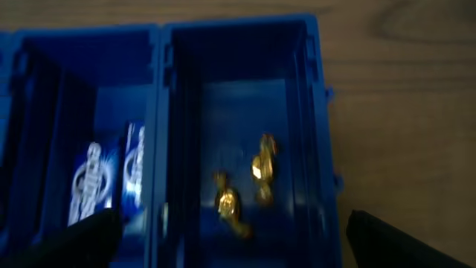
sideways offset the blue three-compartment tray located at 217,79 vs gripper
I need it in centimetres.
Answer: left: 2.1 centimetres
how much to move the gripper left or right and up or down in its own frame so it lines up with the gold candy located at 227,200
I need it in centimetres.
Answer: left: 1.0 centimetres, down: 6.8 centimetres
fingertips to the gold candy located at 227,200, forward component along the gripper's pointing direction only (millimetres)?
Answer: roughly 78 millimetres
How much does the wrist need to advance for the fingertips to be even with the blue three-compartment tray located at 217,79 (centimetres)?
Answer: roughly 14.7 centimetres
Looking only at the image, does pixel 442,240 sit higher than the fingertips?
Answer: no
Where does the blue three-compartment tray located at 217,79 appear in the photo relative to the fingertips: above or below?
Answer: above
